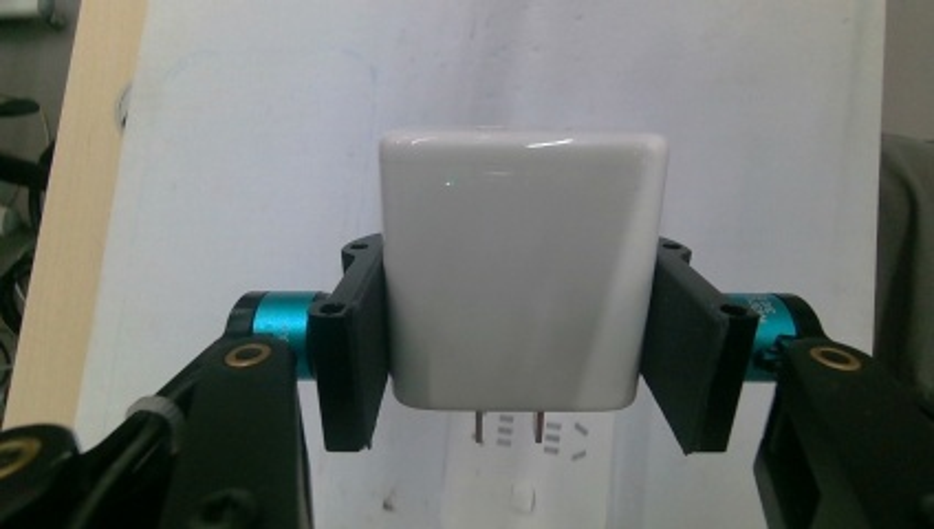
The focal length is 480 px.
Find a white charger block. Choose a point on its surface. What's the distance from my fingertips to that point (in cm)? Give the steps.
Where the fingertips would meet: pixel (508, 296), depth ≈ 11.4 cm
White charger block: pixel (523, 210), depth ≈ 8.3 cm
Ahead = object depth - fingertip depth = 8.3 - 11.4 = -3.1 cm
Right of the fingertips ≈ 0.0 cm
Down from the fingertips ≈ -1.7 cm
Total distance = sqrt(ahead^2 + right^2 + down^2) = sqrt((-3.1)^2 + 0.0^2 + (-1.7)^2) = 3.5 cm
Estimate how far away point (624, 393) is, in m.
0.096
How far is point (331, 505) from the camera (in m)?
0.303
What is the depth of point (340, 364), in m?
0.074
